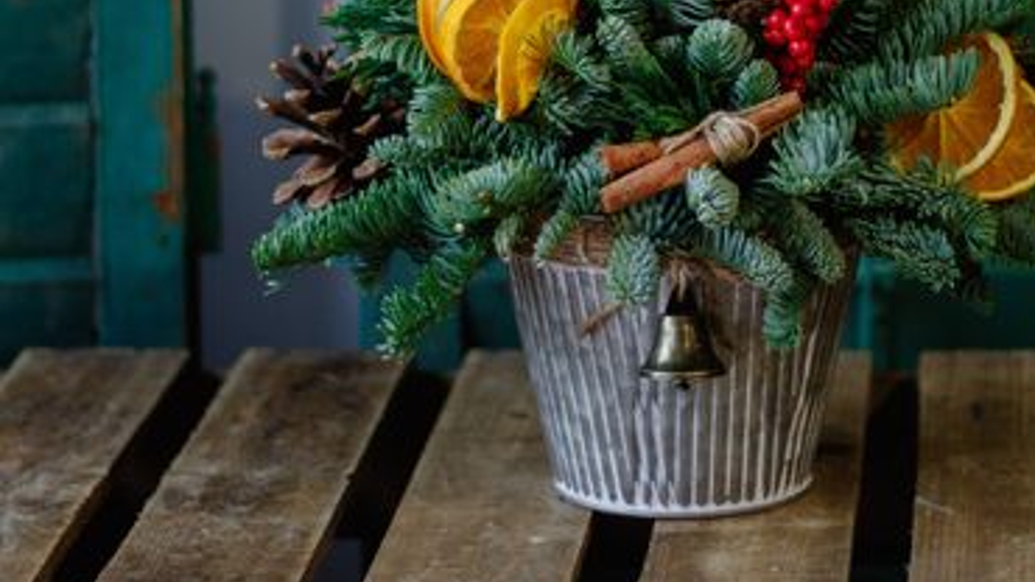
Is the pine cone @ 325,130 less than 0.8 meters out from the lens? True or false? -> false
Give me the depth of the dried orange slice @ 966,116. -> 1.37 meters
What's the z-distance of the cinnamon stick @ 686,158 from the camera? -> 1.31 meters
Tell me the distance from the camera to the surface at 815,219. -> 1.33 meters
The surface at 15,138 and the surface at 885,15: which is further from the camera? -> the surface at 15,138
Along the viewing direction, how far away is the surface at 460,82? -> 1.33 meters
